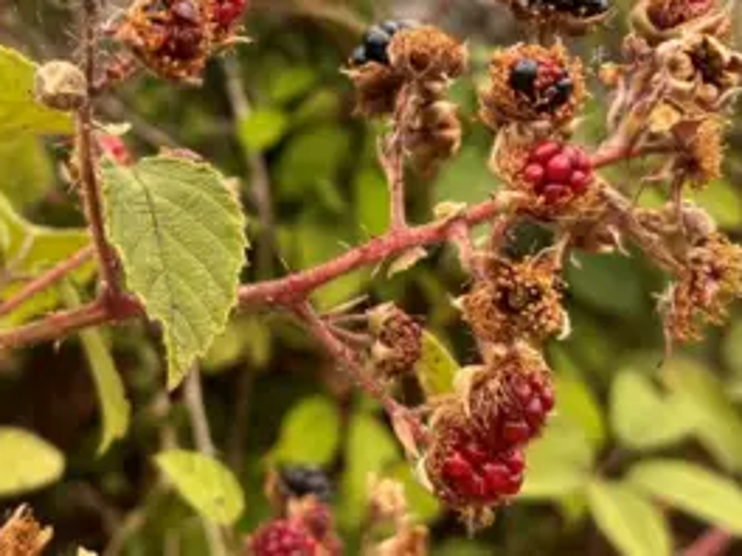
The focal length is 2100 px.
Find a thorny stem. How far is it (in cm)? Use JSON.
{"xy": [88, 139], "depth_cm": 29.3}
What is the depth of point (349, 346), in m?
0.326
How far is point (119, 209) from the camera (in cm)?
29.6
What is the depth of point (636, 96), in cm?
32.3
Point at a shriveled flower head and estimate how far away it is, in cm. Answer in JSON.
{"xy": [535, 88], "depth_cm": 30.9}
